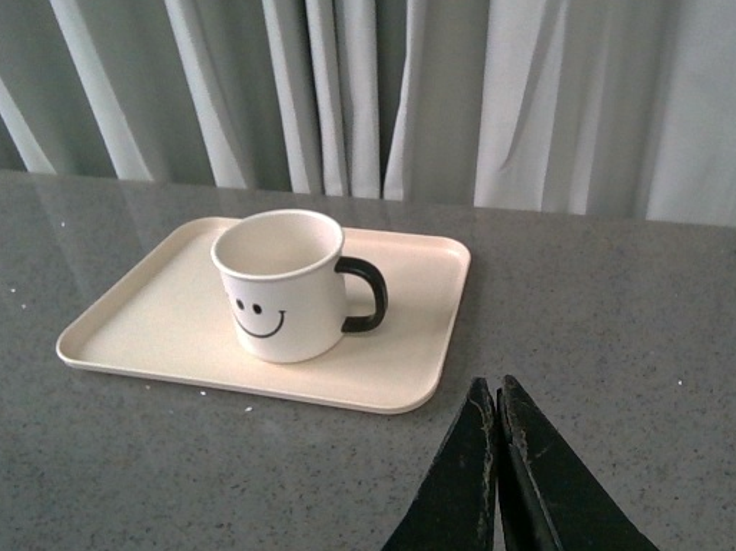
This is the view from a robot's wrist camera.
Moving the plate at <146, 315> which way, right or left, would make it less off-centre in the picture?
right
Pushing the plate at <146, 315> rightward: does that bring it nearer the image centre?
yes
